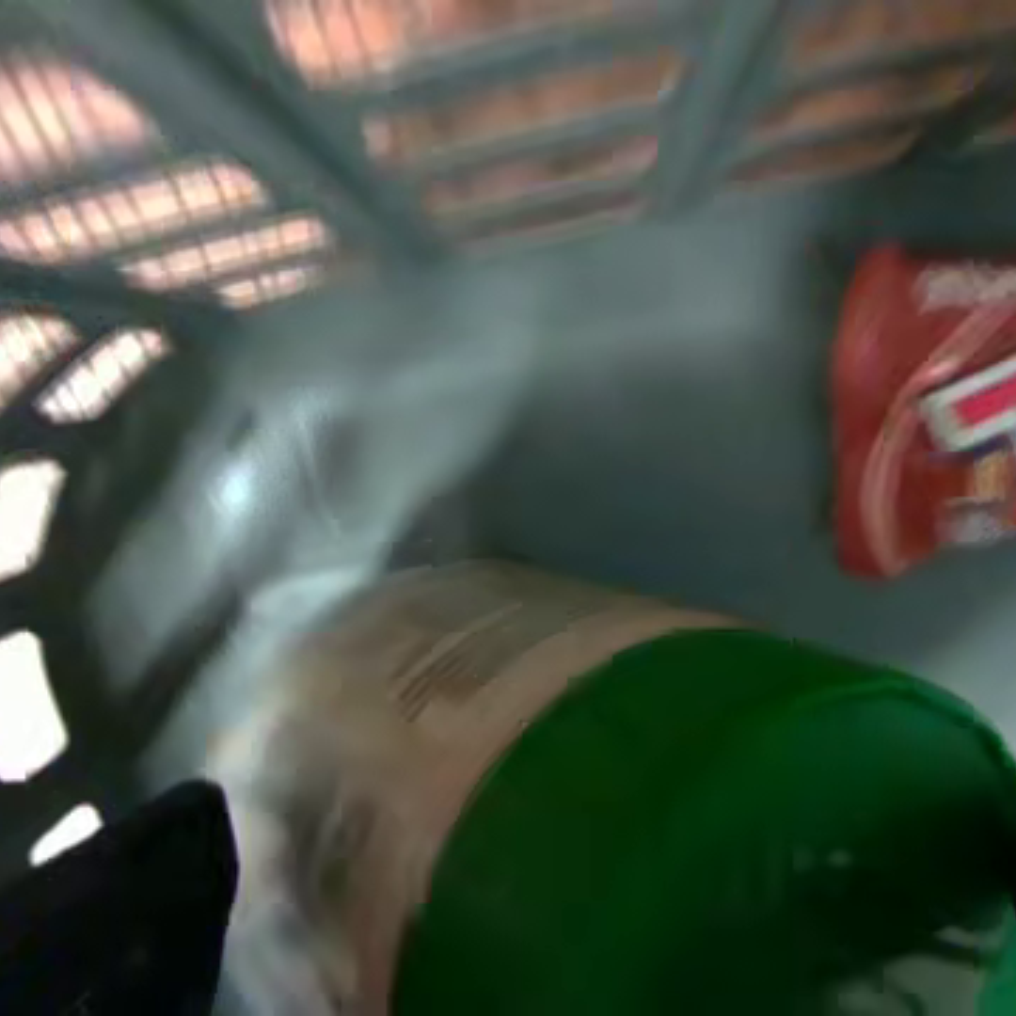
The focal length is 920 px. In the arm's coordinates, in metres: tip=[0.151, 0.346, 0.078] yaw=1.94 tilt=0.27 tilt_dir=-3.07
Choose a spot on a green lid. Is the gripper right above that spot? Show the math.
Green lid: pixel (754, 831)
Going straight down, the gripper lands at: (610, 834)
Error right in the image ≈ 0.011 m
Error up in the image ≈ 0.011 m
Image right, in the arm's axes = (cos(yaw), sin(yaw)) = (cos(1.94), sin(1.94)) = (-0.361, 0.933)
Image up, in the arm's axes = (-sin(yaw), cos(yaw)) = (-0.933, -0.361)
Move = error right * image right + error up * image up = 0.011 * (-0.361, 0.933) + 0.011 * (-0.933, -0.361) = (-0.014, 0.006) m
Target = tip + move = (0.151, 0.346) + (-0.014, 0.006) = (0.137, 0.352) m
Length of the move = sqrt((-0.014)^2 + 0.006^2) = 0.015 m
Lined up (within 0.02 m)? 0.015 < 0.02, so yes
